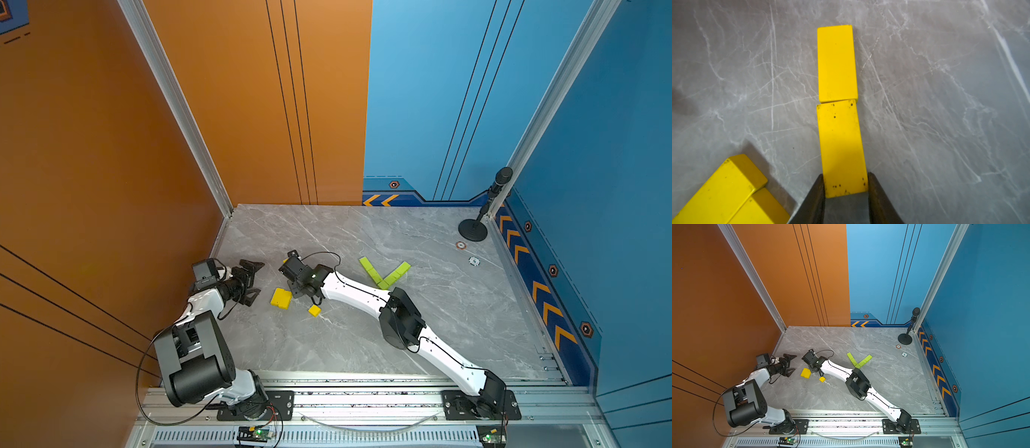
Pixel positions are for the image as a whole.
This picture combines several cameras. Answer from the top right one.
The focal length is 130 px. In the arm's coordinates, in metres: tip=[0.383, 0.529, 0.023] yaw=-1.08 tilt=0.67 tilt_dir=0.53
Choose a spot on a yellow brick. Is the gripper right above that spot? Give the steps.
Yellow brick: pixel (841, 147)
Going straight down, the gripper lands at: (848, 181)
Error right in the picture ≈ -0.005 m
Error up in the picture ≈ 0.023 m
Picture right, in the arm's axes = (cos(yaw), sin(yaw)) = (cos(-1.08), sin(-1.08)) = (0.471, -0.882)
Picture up, in the arm's axes = (-sin(yaw), cos(yaw)) = (0.882, 0.471)
Move = error right × picture right + error up × picture up = -0.005 × (0.471, -0.882) + 0.023 × (0.882, 0.471) = (0.018, 0.015) m
New position = tip + move = (0.383, 0.529) + (0.018, 0.015) = (0.401, 0.544) m
Distance to move = √(0.018² + 0.015²) = 0.023 m
Lined up (within 0.02 m)? 0.023 ≥ 0.02, so no
